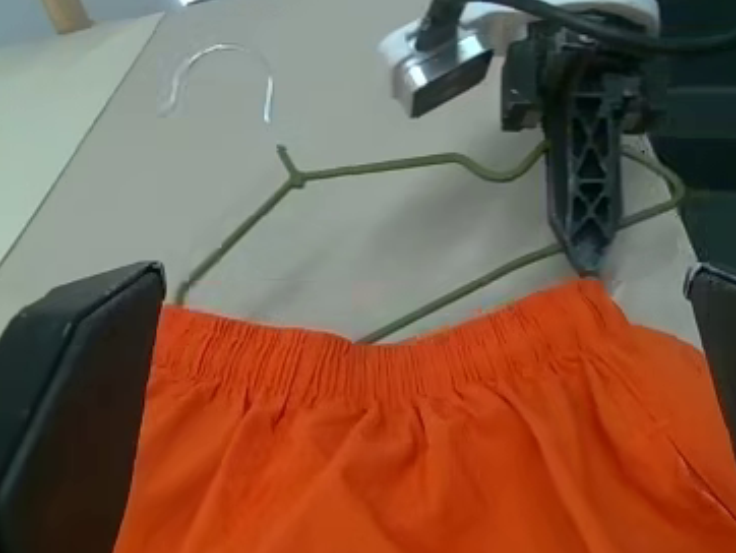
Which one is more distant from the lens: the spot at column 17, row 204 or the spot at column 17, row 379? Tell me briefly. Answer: I think the spot at column 17, row 204.
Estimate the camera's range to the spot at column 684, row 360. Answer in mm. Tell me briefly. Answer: Depth: 271 millimetres.
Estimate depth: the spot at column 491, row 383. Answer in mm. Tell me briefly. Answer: It's roughly 293 millimetres from the lens.
